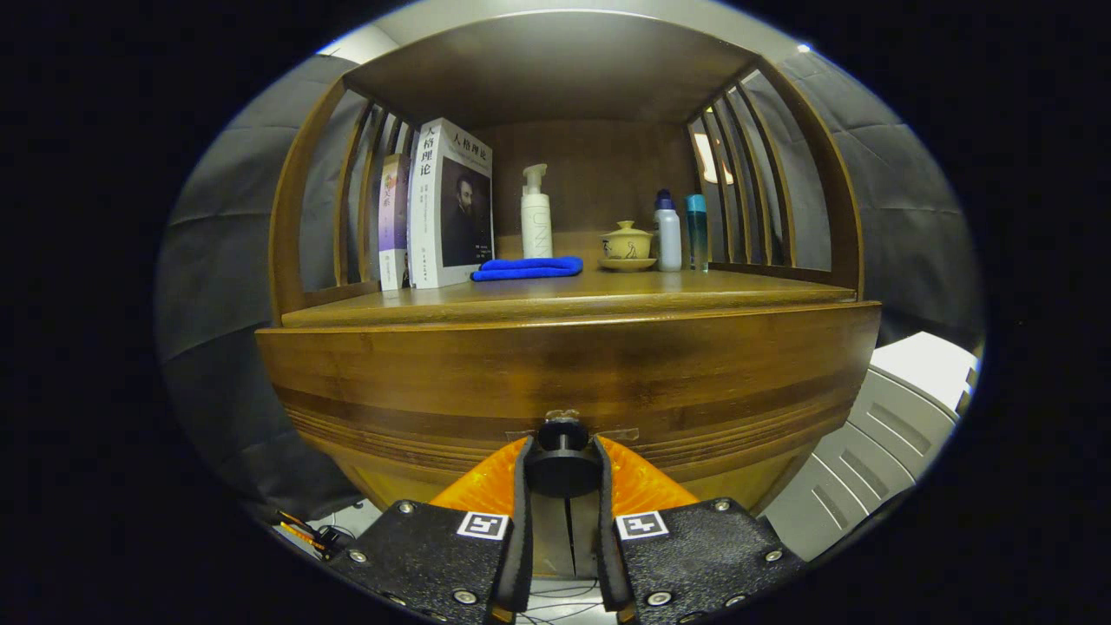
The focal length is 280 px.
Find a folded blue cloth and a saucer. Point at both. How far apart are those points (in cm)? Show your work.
Folded blue cloth: at (527, 268), depth ≈ 35.2 cm
Saucer: at (627, 266), depth ≈ 37.1 cm
Difference across the image ≈ 13.3 cm
Depth difference = 37.1 - 35.2 = 1.9 cm
Straight-line distance = √(difference across the image² + depth difference²) = √(13.3² + 1.9²) = 13.4 cm
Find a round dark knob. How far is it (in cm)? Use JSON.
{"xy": [562, 459], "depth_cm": 11.7}
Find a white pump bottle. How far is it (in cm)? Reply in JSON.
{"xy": [535, 213], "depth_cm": 37.4}
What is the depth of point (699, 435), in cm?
15.4
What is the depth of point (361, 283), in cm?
30.5
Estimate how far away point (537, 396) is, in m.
0.151
